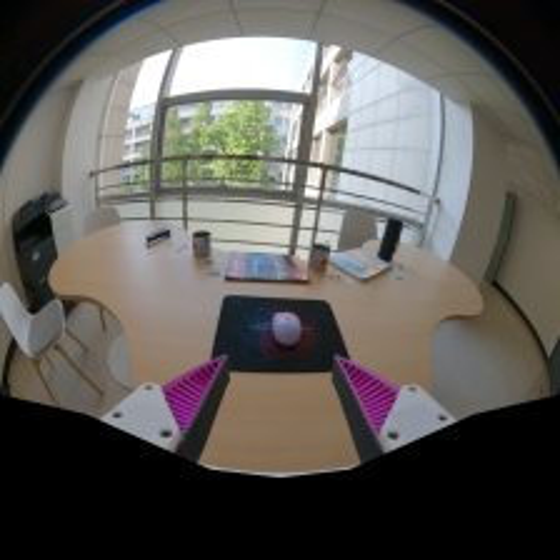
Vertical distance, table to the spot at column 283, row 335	2.6 cm
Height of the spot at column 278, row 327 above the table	3.5 cm
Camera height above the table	36.4 cm
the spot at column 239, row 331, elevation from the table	0.0 cm
